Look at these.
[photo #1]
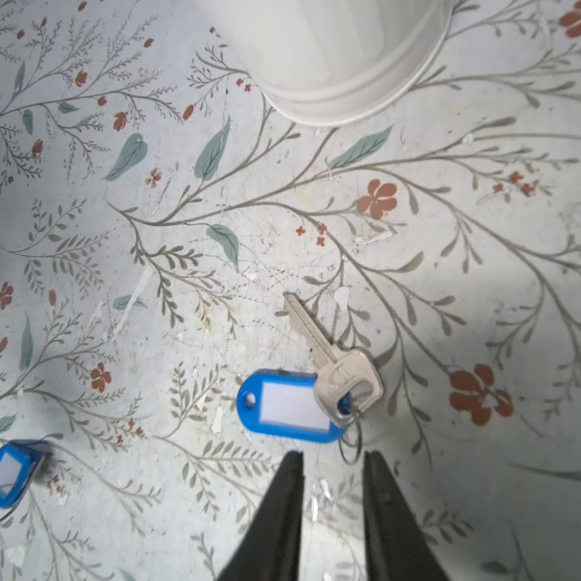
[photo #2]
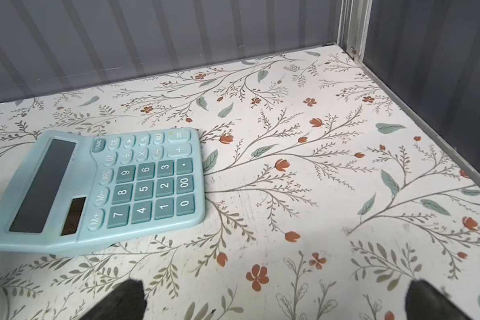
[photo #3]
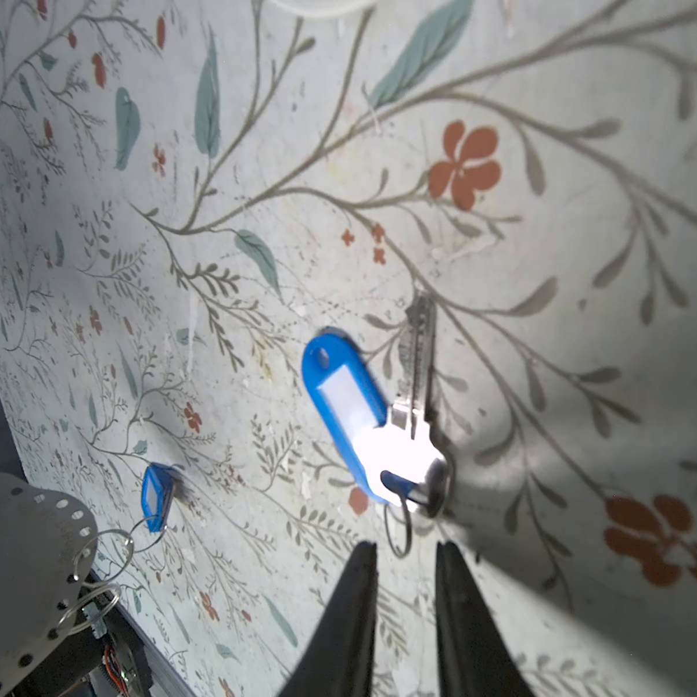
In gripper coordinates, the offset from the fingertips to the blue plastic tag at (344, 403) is 16 mm left, 22 mm up and 31 mm forward.
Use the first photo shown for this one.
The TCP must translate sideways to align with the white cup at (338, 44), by 3 mm right.
